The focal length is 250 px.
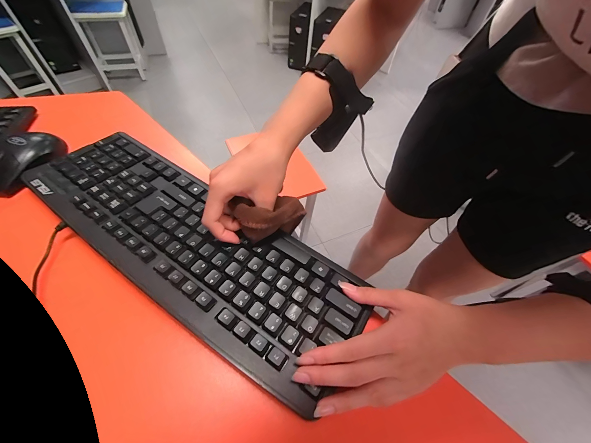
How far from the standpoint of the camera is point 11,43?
5.436 ft

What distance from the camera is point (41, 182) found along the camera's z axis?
1.033ft

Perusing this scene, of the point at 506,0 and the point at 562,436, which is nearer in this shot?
the point at 506,0

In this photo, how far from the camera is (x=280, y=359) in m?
0.21

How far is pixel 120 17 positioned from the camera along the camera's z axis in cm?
183.9

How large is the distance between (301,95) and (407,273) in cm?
103.7

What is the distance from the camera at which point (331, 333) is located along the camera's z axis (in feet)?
0.76

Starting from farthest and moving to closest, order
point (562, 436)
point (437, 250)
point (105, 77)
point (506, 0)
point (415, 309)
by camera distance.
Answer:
point (105, 77) → point (562, 436) → point (437, 250) → point (506, 0) → point (415, 309)

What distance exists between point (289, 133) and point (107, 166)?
25.7 centimetres

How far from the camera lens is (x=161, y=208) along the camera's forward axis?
0.30 meters

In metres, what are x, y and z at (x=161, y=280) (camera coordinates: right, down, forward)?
(-0.135, 0.059, 0.255)

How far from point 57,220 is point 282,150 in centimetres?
26.7

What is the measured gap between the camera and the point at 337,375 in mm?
202

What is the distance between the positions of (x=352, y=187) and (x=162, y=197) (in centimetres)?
122.9

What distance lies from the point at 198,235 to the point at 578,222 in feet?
1.61

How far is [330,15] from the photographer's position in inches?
83.48

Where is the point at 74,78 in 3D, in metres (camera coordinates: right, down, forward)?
(-1.752, -1.137, 2.005)

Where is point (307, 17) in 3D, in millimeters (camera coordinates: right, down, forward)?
(98, -1719, 2130)

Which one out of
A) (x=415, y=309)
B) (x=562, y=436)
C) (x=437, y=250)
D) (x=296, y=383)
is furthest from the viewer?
(x=562, y=436)

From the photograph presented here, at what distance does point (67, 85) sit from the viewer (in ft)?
6.47

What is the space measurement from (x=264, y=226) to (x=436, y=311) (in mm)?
180

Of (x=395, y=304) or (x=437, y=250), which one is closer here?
(x=395, y=304)

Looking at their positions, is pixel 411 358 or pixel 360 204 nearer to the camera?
pixel 411 358
